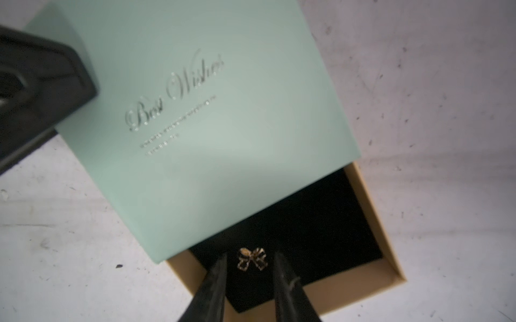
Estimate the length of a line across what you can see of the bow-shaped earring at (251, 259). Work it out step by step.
True size ≈ 1.5 cm
Endpoints: (239, 259), (264, 259)
Size in pixels = 264 − 239 = 25 px
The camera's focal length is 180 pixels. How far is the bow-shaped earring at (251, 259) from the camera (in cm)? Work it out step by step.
Distance = focal length × true size ÷ size in pixels = 180 × 1.5 ÷ 25 = 10.8 cm
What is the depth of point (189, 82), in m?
0.067
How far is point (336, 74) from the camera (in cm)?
9.0
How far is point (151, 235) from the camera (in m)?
0.077
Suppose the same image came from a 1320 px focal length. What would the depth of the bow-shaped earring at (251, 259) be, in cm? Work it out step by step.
Distance = focal length × true size ÷ size in pixels = 1320 × 1.5 ÷ 25 = 79.2 cm
